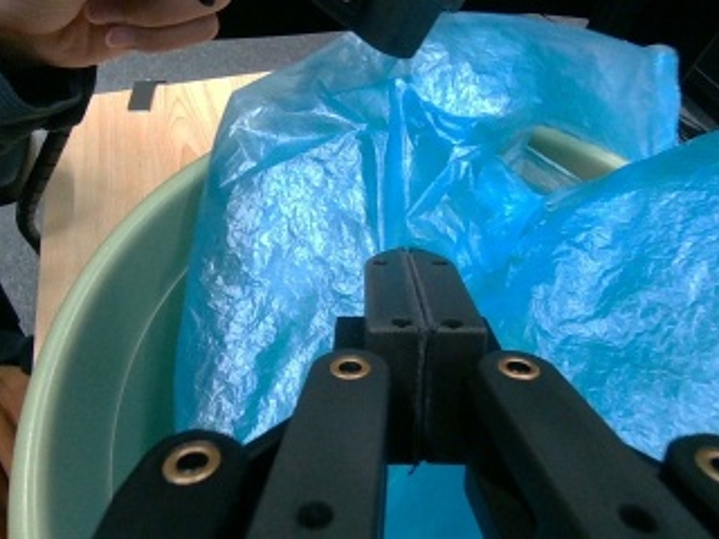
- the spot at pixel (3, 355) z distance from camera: 40.9 cm
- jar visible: no
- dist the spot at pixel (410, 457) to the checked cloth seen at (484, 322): no checked cloth in this image
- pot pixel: (95, 337)
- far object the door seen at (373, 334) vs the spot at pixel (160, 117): not visible
